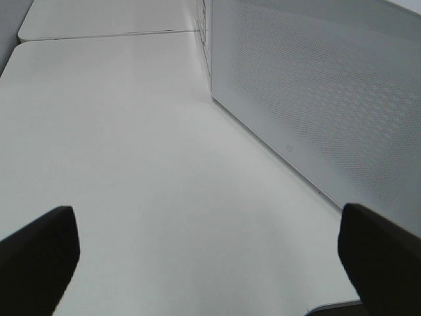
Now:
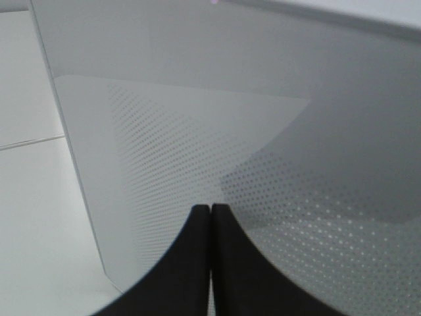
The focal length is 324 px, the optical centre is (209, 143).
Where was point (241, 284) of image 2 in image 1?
on the gripper
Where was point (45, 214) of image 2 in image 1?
[176, 64]
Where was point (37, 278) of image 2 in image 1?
[173, 88]
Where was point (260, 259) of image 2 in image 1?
on the gripper
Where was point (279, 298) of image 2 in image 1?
on the gripper
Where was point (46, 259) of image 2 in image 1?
[177, 82]
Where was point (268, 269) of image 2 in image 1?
on the gripper
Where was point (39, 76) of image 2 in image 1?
out of view
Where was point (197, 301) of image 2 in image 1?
on the gripper
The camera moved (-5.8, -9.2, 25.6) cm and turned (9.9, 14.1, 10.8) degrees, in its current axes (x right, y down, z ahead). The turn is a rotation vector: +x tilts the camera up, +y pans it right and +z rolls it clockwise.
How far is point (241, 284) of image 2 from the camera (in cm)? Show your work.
Match in image 1: it moves with the camera, so can't triangulate
Depth by eye ≈ 7.0 cm
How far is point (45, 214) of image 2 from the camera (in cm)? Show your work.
Match in image 1: (176, 64)
Lens distortion: small
With the camera's turn undone = (176, 64) rotated by (-9.9, -14.1, -10.8) degrees = (84, 134)
Parallax in y = 134 − 214 = -80 px
Pixels from centre = 134 − 143 = -9 px
Depth = (focal length × move down − pixels from centre × move ahead) ÷ parallax = (324 × (-9.2) − (-9) × 25.6) ÷ (-80) = (-2980.8 − (-230.4)) ÷ (-80) = -2750.4 ÷ (-80) = 34.4 cm
